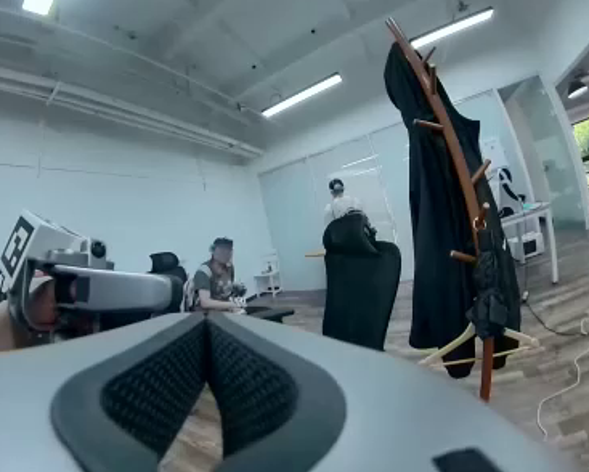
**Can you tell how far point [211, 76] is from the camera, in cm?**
About 313.1 cm from the camera.

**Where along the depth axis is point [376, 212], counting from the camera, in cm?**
Point [376, 212] sits about 405.3 cm away.

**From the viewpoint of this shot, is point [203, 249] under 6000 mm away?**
yes

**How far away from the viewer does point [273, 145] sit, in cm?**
The camera is 462.8 cm from point [273, 145].

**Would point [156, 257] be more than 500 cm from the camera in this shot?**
no

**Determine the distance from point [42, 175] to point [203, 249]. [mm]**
Approximately 2435 mm.

